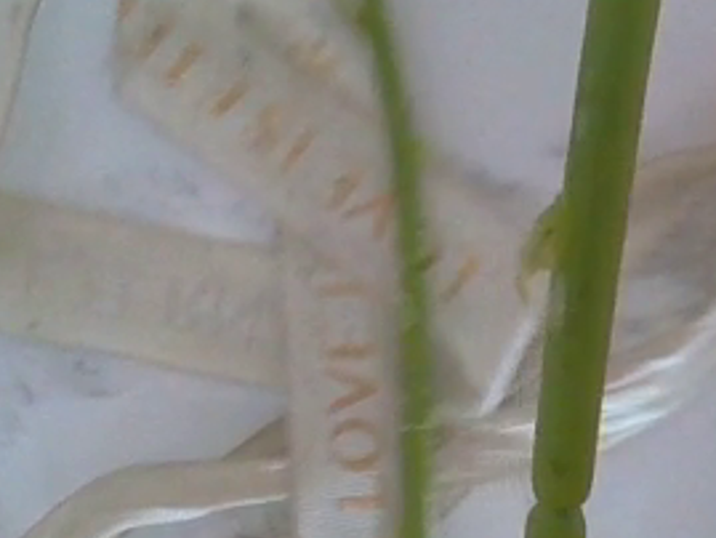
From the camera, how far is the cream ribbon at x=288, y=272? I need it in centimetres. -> Estimated at 19.8 cm.
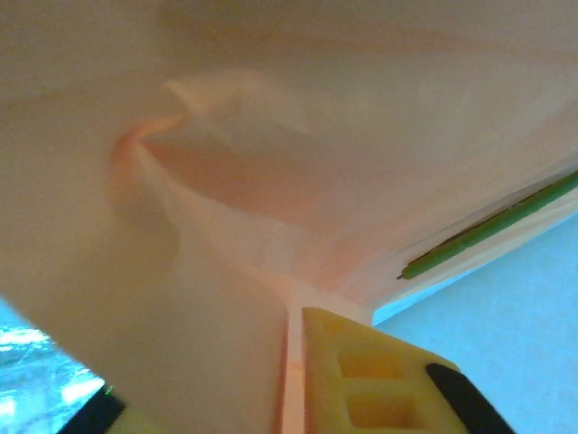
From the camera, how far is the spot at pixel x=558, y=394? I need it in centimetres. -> Estimated at 53.6 cm.
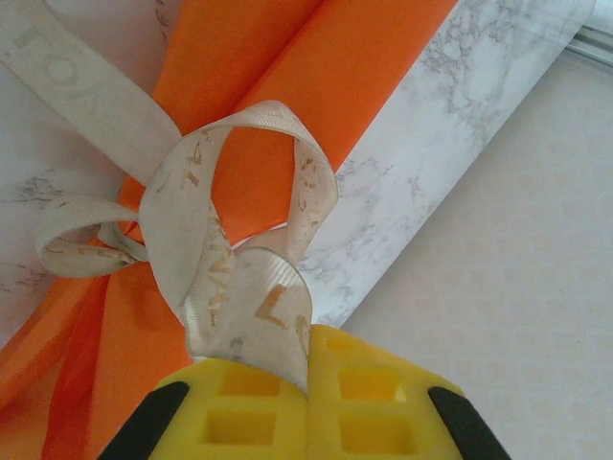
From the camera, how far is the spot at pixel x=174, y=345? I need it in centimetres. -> Estimated at 14.8 cm.
